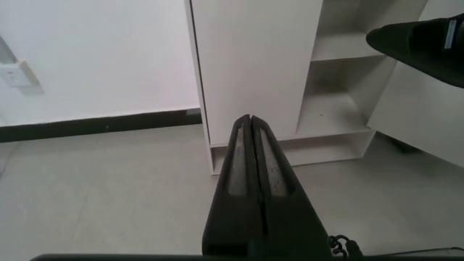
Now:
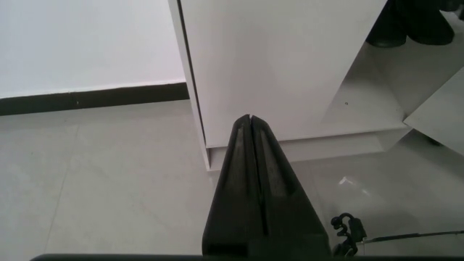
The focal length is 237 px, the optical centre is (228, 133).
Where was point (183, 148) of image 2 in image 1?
[191, 159]
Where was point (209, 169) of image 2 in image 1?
[213, 172]
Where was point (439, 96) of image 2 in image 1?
[383, 100]
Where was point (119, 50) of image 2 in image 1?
[145, 83]
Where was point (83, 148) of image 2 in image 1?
[110, 160]
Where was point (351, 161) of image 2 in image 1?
[333, 165]
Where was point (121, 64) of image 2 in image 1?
[146, 94]
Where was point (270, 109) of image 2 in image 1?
[257, 110]
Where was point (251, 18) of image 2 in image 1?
[238, 42]
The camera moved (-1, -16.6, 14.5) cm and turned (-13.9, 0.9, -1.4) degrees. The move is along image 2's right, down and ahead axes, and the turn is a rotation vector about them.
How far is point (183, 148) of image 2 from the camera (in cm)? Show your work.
Match in image 1: (191, 159)
Lens distortion: small
With the camera's turn undone = (191, 159) rotated by (13.9, -0.9, 1.4) degrees = (187, 100)
Shift in y = 100 − 148 = -48 px
Pixels from centre = 100 − 133 = -33 px
Depth = (focal length × move down − pixels from centre × move ahead) ÷ shift = (237 × (-16.6) − (-33) × 14.5) ÷ (-48) = (-3934.2 − (-478.5)) ÷ (-48) = -3455.7 ÷ (-48) = 72.0 cm
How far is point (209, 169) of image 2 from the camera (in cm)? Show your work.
Match in image 1: (213, 172)
Lens distortion: small
With the camera's turn undone = (213, 172) rotated by (13.9, -0.9, 1.4) degrees = (209, 114)
Shift in y = 114 − 169 = -55 px
Pixels from centre = 114 − 133 = -19 px
Depth = (focal length × move down − pixels from centre × move ahead) ÷ shift = (237 × (-16.6) − (-19) × 14.5) ÷ (-55) = (-3934.2 − (-275.5)) ÷ (-55) = -3658.7 ÷ (-55) = 66.5 cm
